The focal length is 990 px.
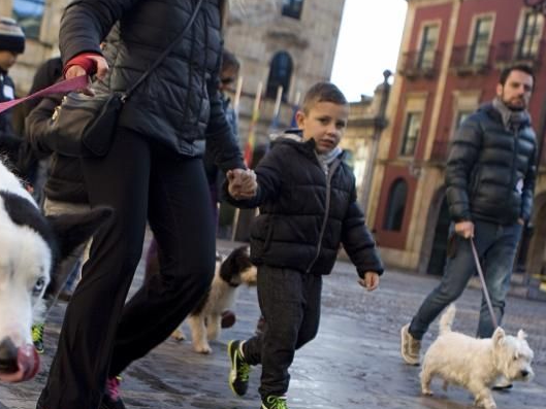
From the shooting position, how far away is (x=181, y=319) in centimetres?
407

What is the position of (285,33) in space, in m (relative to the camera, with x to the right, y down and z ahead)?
(0.49, -6.88, 39.84)

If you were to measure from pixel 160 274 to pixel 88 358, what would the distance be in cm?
50

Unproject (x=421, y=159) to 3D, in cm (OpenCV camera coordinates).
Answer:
(624, -191, 4176)

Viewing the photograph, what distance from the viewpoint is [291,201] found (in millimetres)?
5202

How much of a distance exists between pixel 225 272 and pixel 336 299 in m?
6.76

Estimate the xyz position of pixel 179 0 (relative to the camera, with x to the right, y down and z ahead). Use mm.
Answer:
(-367, -798, 3867)

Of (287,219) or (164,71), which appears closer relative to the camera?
(164,71)

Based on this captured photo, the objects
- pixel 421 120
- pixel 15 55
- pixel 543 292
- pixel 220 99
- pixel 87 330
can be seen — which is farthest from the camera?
pixel 421 120

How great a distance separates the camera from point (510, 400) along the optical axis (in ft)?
23.3

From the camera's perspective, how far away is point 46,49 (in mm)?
34944

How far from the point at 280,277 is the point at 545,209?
34058 mm

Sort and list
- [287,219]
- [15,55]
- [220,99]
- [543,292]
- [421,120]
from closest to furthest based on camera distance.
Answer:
1. [220,99]
2. [287,219]
3. [15,55]
4. [543,292]
5. [421,120]

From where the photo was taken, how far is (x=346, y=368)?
7.18 m

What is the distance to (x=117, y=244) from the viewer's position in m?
3.65

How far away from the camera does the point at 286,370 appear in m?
4.93

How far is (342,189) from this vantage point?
5415 millimetres

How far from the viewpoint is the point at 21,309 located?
2303 millimetres

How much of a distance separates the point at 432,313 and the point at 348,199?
8.74ft

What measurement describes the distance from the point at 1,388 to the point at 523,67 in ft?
16.0

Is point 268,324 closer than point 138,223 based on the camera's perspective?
No

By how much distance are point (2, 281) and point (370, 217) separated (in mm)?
41326
